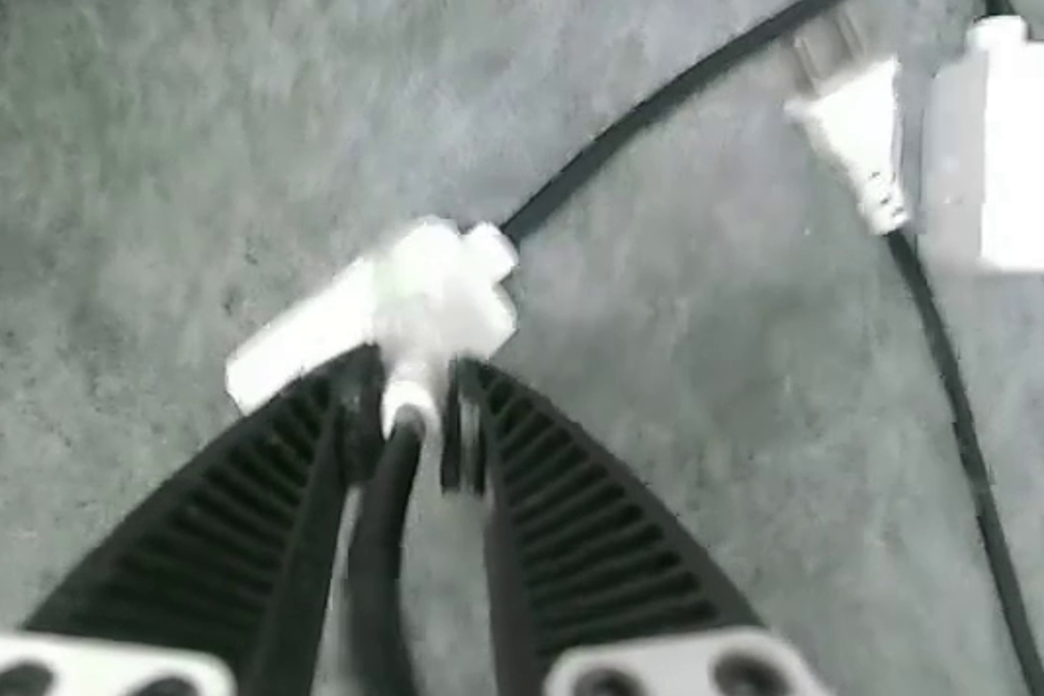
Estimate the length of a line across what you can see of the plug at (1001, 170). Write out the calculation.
Real span ≈ 5.9 cm
Edges: (1001, 18), (1001, 270)
Span in the image = 270 - 18 = 252 px
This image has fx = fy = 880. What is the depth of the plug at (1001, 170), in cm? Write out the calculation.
Depth = focal length * real span / span in the image = 880 * 5.9 / 252 = 20.6 cm
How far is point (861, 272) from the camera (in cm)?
21.0
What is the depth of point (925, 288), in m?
0.213
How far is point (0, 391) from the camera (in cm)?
16.3
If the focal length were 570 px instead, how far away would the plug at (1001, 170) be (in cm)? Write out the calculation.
Depth = focal length * real span / span in the image = 570 * 5.9 / 252 = 13.3 cm
